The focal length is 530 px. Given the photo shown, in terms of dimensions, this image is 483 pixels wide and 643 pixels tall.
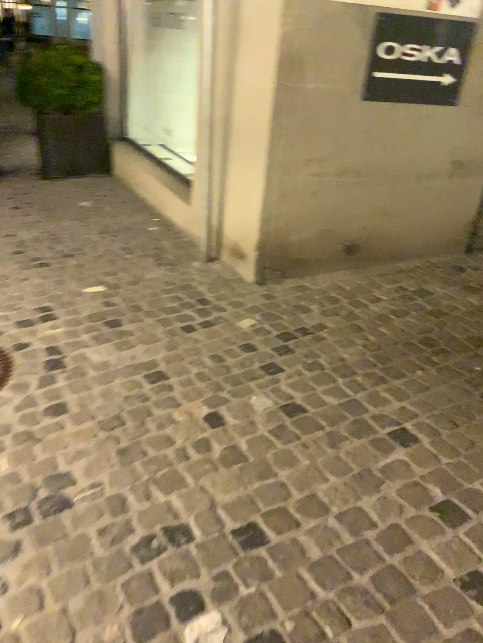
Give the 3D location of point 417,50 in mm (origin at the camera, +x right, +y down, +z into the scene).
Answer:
(905, -1353, 2713)

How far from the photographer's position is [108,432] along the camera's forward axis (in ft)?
6.09

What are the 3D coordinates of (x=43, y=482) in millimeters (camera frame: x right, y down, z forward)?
(-612, 520, 1642)

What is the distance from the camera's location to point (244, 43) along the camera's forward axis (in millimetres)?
2771

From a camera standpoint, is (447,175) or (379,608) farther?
(447,175)

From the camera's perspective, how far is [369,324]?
2.62 m

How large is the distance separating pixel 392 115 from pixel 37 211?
2952mm

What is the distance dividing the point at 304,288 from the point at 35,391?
5.11 ft

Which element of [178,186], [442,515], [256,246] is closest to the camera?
[442,515]

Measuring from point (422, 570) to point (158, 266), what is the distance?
94.4 inches

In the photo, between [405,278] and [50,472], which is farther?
[405,278]

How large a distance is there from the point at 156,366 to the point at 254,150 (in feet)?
4.39

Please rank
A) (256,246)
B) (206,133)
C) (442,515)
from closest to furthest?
(442,515), (256,246), (206,133)

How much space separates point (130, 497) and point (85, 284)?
1.74m

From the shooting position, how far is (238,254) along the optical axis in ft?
10.4

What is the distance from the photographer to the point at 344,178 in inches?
116

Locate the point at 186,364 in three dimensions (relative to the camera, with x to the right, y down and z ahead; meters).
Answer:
(-0.23, 0.21, 2.27)

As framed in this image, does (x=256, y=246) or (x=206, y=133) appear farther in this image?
(x=206, y=133)

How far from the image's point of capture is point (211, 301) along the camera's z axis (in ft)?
9.39

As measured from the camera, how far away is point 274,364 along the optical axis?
2279 millimetres

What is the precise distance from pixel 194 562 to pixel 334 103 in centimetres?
229

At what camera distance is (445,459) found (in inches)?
70.0

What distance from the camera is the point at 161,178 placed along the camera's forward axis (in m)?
4.67
